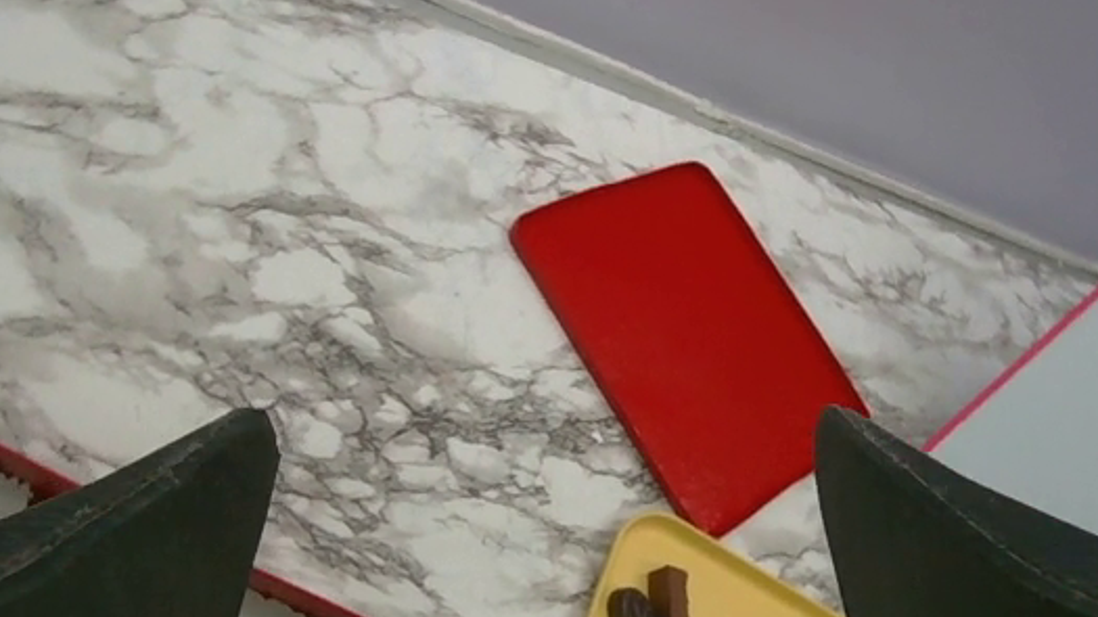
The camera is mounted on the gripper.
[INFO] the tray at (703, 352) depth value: 25.2 inches.
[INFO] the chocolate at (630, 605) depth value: 19.9 inches.
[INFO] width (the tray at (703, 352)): 9.7 inches.
